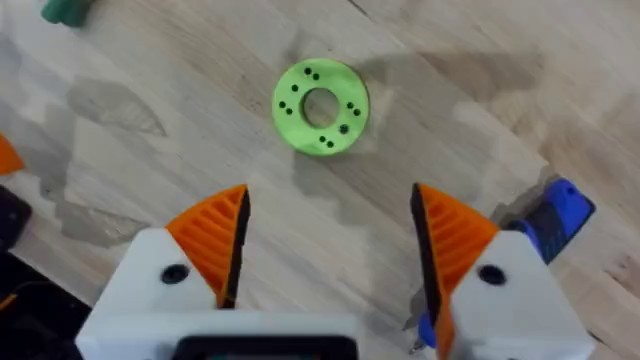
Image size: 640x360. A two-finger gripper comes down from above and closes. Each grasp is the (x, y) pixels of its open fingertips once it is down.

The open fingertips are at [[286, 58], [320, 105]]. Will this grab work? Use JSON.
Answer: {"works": true}

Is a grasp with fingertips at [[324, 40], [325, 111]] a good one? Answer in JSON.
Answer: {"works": true}

